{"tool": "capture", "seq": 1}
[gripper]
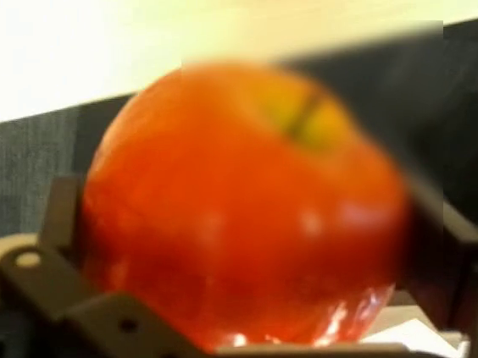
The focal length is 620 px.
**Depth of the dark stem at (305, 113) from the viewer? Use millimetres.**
Its depth is about 157 mm.

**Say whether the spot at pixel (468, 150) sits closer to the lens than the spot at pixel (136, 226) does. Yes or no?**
no

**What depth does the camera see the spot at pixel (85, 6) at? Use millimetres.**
It's about 251 mm away.

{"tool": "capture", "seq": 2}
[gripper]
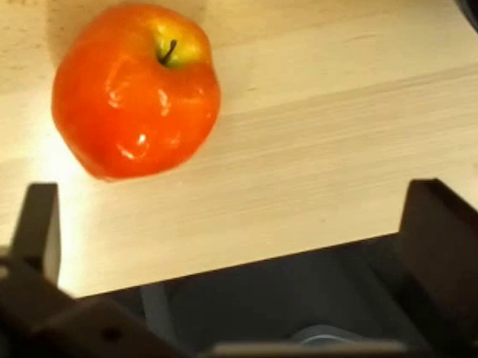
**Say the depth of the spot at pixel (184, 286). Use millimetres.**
About 1661 mm.

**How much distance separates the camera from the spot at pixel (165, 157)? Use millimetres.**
Depth: 265 mm.

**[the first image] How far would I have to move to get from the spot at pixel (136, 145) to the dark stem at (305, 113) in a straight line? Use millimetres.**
Straight line: 42 mm.

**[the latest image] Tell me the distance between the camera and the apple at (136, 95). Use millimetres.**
I'd estimate 248 mm.

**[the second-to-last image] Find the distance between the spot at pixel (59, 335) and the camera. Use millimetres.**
Roughly 91 mm from the viewpoint.

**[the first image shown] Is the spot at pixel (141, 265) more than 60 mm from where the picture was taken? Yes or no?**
yes

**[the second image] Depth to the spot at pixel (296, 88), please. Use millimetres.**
356 mm.

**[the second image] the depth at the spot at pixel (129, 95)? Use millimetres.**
Looks like 247 mm.

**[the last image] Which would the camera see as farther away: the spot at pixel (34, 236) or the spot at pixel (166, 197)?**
The spot at pixel (166, 197) is deeper.

